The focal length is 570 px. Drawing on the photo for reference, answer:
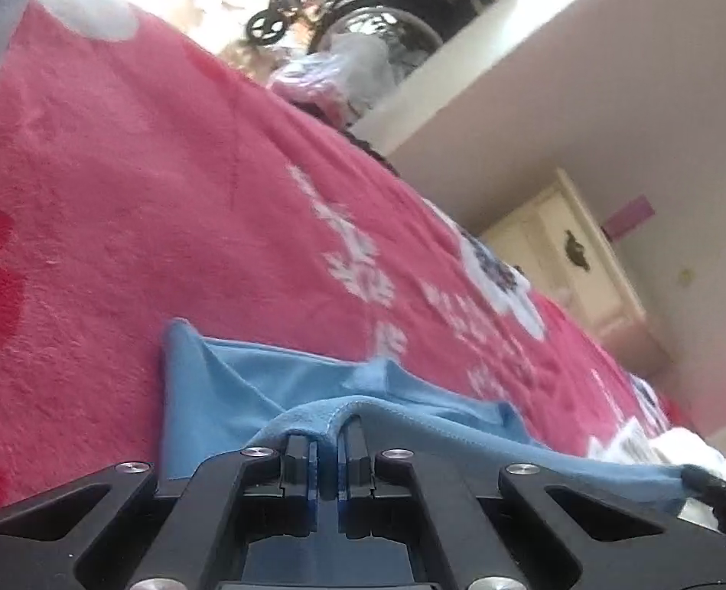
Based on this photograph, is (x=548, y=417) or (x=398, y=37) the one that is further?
(x=398, y=37)

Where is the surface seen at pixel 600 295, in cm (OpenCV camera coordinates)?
(61.4, 0.2, 139.1)

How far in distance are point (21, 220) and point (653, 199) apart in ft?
6.242

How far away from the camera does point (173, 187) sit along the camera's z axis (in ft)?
1.057

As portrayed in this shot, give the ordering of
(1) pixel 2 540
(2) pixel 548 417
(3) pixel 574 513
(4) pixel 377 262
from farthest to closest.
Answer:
(2) pixel 548 417 → (4) pixel 377 262 → (3) pixel 574 513 → (1) pixel 2 540

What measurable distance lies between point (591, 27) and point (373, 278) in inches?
53.74

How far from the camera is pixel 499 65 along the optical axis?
4.870ft

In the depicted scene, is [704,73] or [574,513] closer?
[574,513]

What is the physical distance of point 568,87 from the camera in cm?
152.0

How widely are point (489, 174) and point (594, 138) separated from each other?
35.7cm

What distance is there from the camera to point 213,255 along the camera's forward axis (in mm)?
322

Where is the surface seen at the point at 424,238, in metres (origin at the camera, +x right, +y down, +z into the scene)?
(0.061, -0.056, 0.566)

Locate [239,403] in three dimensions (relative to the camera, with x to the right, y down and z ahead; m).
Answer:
(-0.059, 0.053, 0.269)

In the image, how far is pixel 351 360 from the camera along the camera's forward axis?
37.1 cm

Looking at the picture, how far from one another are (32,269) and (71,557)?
19.8 centimetres

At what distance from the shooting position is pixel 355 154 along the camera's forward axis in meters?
0.558

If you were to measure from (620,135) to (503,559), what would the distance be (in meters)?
1.818

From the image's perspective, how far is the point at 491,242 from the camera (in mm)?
1737

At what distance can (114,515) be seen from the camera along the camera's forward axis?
7.5cm

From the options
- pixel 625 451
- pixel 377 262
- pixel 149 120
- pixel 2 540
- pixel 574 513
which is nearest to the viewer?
pixel 2 540

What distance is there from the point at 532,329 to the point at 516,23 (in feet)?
3.813

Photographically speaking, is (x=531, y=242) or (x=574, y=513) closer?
(x=574, y=513)

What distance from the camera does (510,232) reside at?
66.43 inches
